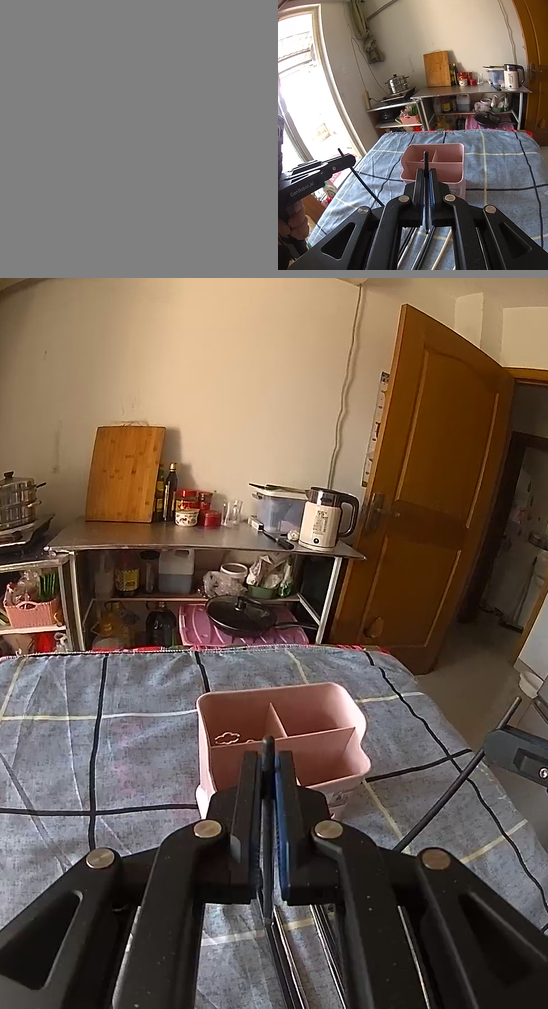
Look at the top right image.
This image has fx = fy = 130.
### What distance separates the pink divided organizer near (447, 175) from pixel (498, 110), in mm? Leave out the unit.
1358

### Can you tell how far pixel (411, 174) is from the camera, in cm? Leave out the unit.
33

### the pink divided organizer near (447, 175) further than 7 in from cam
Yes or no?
yes

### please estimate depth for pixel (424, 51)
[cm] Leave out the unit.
140

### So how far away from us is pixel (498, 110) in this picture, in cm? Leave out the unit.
125

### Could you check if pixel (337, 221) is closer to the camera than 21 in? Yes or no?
yes

